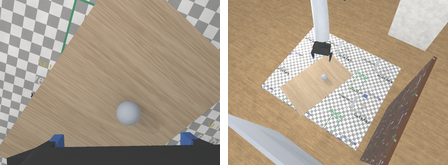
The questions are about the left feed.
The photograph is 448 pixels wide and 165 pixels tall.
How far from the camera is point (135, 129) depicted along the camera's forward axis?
12.20 inches

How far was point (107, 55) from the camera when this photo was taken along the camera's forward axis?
10.15 inches

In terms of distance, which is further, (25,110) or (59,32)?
(25,110)

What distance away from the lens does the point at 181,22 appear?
0.234 meters

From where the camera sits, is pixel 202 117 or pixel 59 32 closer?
pixel 59 32

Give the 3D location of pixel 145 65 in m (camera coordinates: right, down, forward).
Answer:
(0.056, -0.026, 0.261)

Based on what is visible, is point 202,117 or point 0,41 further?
point 202,117

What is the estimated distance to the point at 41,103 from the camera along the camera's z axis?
298 mm

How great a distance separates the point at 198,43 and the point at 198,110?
11.8cm

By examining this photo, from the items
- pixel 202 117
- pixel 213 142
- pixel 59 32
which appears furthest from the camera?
pixel 213 142

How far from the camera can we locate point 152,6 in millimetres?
228

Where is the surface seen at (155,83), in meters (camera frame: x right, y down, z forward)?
(0.075, 0.001, 0.272)

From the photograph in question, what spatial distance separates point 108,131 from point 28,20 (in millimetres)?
230

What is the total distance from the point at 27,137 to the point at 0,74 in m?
0.133

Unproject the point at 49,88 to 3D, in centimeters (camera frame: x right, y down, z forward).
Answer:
(-10.5, 1.1, 28.6)

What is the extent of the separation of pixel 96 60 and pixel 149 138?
7.05 inches

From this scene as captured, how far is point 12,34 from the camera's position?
25.4 centimetres

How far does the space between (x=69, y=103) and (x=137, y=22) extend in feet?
0.579

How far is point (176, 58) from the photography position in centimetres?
25.4

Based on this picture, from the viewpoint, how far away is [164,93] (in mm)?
278

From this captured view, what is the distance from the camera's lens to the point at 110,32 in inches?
9.61

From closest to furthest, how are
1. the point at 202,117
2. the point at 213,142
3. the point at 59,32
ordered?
the point at 59,32
the point at 202,117
the point at 213,142

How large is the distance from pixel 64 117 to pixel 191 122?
0.754ft
